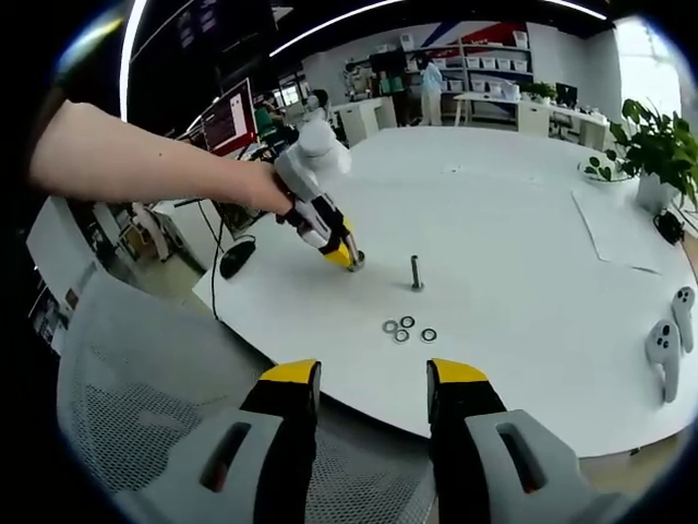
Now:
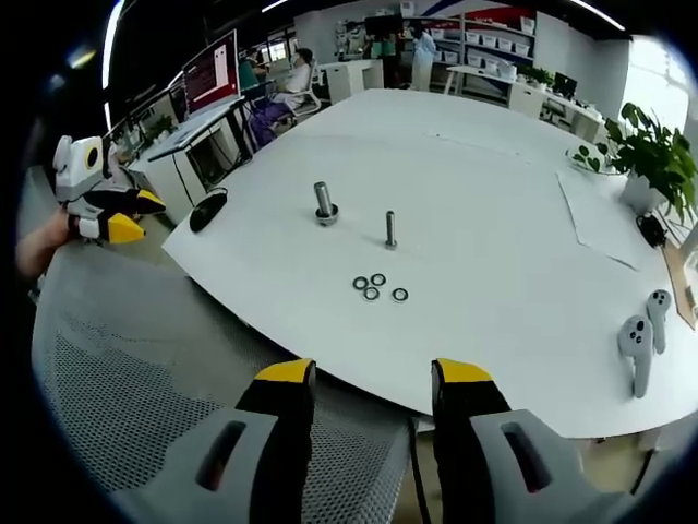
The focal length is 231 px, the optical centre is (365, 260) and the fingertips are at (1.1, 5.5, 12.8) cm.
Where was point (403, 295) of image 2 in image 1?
[432, 335]
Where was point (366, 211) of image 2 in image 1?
[392, 255]
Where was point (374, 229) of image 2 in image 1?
[400, 273]
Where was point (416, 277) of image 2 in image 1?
[443, 315]
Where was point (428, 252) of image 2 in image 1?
[453, 291]
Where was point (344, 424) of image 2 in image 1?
[374, 460]
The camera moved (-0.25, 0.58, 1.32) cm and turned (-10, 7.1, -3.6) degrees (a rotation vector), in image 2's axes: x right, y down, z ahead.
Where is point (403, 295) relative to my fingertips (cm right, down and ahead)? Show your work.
Same point in image 1: (432, 335)
Lens distortion: small
Corrected for the turn = (432, 335) rotated by (10, -7.1, 3.6) degrees = (397, 294)
Disparity in x = 397 - 403 = -6 px, too small to triangulate
Depth ≈ 26.6 cm
Right of the camera = (x - centre x) * depth / focal length = (403 - 365) * 26.6 / 231 = 4.4 cm
Down from the camera = (y - centre y) * depth / focal length = (295 - 260) * 26.6 / 231 = 4.0 cm
From the fingertips = (right, down, depth) - fingertips = (4.4, 4.0, 26.6) - (1.1, 5.5, 12.8) = (3.3, -1.5, 13.8) cm
If I closed now, would that point be between the fingertips? no
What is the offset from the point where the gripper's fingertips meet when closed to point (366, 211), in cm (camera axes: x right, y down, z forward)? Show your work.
Same point in image 1: (392, 255)
Lens distortion: small
Corrected for the turn = (392, 255) rotated by (10, -7.1, 3.6) degrees = (365, 215)
Disparity in y = 215 - 211 = 4 px, too small to triangulate
Depth ≈ 36.1 cm
Right of the camera ≈ 0.3 cm
Down from the camera ≈ -7.9 cm
From the fingertips = (right, down, depth) - fingertips = (0.3, -7.9, 36.1) - (1.1, 5.5, 12.8) = (-0.8, -13.4, 23.3) cm
If I closed now, would that point be between the fingertips? no
